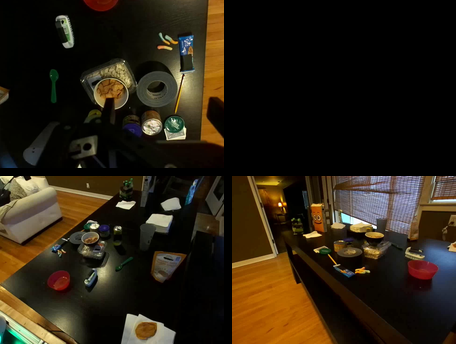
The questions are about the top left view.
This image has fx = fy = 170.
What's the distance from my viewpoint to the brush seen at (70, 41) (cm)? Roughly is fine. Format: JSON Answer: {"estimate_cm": 59}
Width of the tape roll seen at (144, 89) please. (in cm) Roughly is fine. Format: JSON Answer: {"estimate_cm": 16}
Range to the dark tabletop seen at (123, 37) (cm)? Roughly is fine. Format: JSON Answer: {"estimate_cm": 62}
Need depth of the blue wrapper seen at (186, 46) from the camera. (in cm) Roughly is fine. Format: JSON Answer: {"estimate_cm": 62}
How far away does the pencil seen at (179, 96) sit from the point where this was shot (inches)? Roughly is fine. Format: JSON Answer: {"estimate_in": 28}
